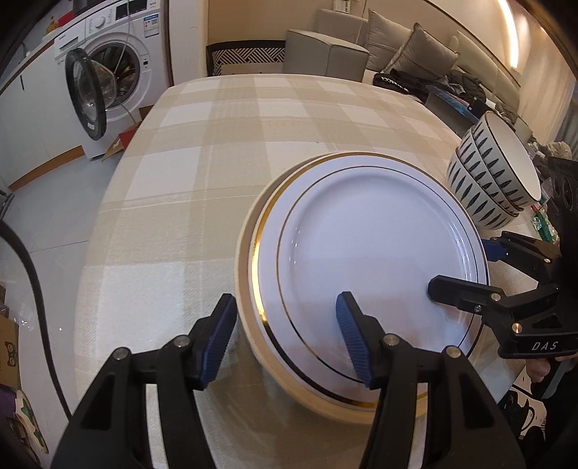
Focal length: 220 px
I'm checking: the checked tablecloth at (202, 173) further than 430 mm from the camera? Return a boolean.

False

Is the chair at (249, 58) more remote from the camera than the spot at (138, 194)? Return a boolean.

True

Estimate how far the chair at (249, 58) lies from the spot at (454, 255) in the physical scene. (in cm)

160.1 cm.

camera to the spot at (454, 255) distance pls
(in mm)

144 mm.

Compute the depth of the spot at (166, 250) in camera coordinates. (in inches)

5.9 in.

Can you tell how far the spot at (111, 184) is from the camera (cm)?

18.3 cm.

